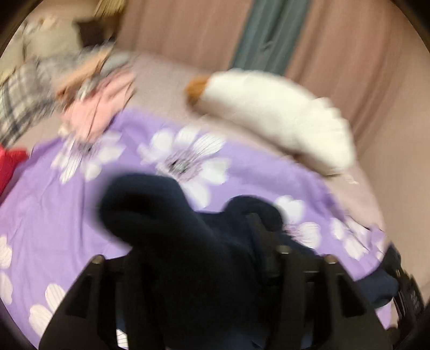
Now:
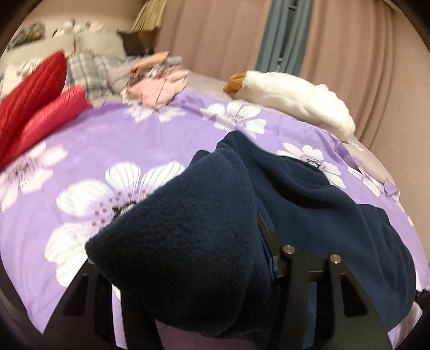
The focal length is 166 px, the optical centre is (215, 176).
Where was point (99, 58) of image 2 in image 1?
[44, 63]
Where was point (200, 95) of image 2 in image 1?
[144, 116]
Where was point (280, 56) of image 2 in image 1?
[268, 38]
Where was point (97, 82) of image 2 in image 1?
[40, 100]
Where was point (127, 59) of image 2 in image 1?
[81, 54]
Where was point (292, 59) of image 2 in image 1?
[283, 42]
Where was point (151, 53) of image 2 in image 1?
[113, 39]
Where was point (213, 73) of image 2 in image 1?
[183, 57]
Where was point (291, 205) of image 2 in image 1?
out of view
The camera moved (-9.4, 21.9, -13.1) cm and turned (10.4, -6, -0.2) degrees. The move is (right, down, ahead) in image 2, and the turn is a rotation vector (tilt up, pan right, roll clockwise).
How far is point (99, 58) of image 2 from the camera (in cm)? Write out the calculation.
Same point in image 1: (44, 63)
Lens distortion: too large to triangulate
Estimated depth ≈ 59.4 cm
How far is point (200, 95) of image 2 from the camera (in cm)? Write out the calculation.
Same point in image 1: (144, 116)
Lens distortion: too large to triangulate
Estimated depth ≈ 57.3 cm
